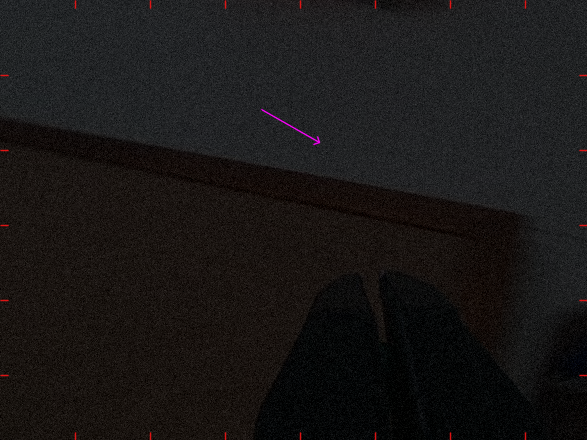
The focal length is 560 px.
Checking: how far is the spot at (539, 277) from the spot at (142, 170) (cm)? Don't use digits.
eighteen centimetres

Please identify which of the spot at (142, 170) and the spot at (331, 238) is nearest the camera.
the spot at (331, 238)

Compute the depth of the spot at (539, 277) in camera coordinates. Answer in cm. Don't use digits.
twenty-one centimetres

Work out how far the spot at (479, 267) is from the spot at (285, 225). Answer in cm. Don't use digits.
seven centimetres

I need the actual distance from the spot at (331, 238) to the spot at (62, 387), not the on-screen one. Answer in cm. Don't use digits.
ten centimetres

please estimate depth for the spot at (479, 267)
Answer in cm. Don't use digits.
nineteen centimetres

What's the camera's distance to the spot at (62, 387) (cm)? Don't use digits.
sixteen centimetres

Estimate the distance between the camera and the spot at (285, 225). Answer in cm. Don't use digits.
twenty-two centimetres

